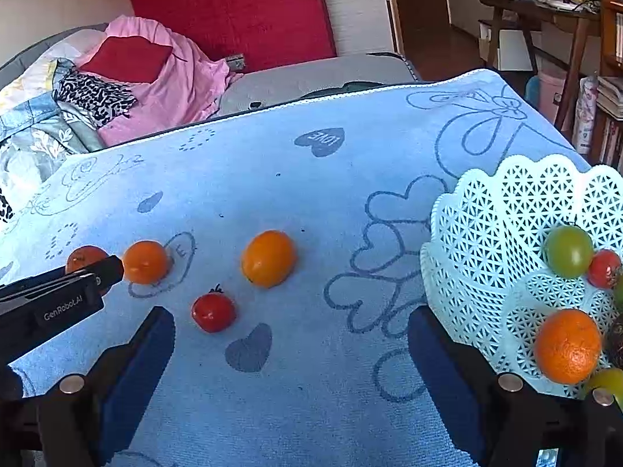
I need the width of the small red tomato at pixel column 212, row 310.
2.8 centimeters
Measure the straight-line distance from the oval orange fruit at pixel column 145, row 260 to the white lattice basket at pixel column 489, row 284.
25.2 centimeters
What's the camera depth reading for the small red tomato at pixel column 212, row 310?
22.6 centimeters
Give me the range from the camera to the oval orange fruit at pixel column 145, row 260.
27.4 centimeters
